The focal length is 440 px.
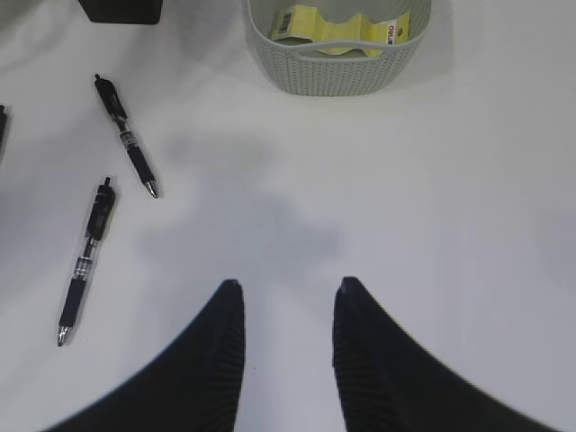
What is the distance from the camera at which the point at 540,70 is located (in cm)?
43.9

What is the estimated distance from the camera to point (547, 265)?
37.7cm

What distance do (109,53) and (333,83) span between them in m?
0.237

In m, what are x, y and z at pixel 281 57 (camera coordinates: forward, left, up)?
(0.364, 0.007, 0.116)

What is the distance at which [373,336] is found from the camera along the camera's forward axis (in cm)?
8.7

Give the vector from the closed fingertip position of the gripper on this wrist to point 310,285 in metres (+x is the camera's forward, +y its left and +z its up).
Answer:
(0.255, -0.018, -0.049)

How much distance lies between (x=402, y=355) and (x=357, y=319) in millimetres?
15

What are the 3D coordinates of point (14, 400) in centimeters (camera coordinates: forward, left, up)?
(35.4, 21.9, -16.2)

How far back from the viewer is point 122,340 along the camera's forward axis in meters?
0.366

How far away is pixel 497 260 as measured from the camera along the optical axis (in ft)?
1.243

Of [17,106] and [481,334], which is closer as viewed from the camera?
[481,334]

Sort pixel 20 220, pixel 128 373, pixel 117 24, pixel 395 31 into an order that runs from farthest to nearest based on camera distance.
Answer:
pixel 117 24 → pixel 395 31 → pixel 20 220 → pixel 128 373

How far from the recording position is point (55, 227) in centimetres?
39.9

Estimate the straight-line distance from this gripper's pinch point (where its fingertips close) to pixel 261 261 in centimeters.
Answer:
26.5

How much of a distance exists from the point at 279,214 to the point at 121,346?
17.0cm

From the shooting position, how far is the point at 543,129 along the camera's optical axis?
41.9cm

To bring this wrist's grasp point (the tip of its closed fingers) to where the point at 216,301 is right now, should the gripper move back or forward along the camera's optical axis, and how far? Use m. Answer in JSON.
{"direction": "back", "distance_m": 0.019}

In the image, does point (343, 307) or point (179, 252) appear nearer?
point (343, 307)

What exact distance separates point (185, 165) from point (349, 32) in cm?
21.0

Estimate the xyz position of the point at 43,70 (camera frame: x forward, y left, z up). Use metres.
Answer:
(0.453, 0.251, 0.130)

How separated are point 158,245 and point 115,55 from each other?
8.27 inches

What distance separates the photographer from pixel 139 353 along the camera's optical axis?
1.189ft

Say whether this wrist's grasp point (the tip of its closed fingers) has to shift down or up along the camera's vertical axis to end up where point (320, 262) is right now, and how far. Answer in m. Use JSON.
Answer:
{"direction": "down", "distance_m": 0.030}

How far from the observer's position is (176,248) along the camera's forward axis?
0.389 meters

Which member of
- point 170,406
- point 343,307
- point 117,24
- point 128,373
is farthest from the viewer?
point 117,24

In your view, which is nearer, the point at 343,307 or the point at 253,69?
the point at 343,307

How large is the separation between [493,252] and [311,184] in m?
0.167
